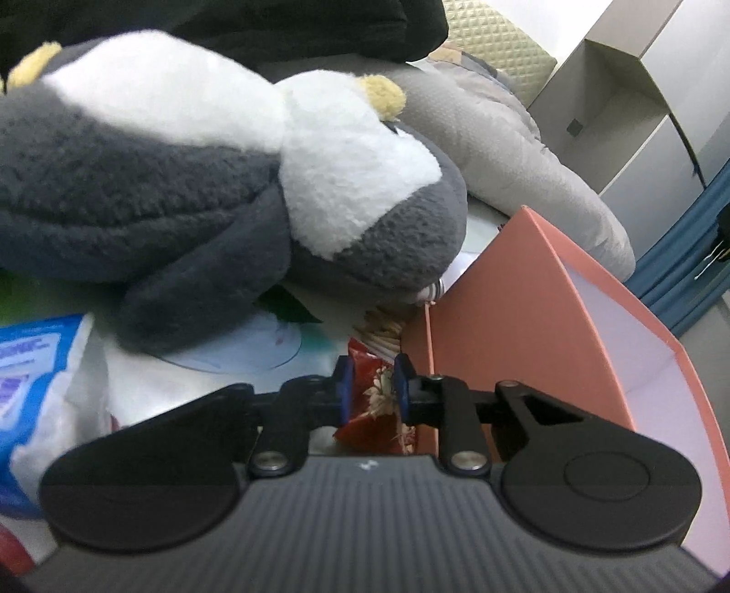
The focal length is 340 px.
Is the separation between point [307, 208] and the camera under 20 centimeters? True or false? True.
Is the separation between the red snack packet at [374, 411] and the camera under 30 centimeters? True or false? True.
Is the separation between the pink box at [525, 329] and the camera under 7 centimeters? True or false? False.
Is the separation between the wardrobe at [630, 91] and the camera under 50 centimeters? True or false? False.
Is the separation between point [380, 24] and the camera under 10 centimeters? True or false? False.
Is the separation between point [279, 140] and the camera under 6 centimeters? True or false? False.
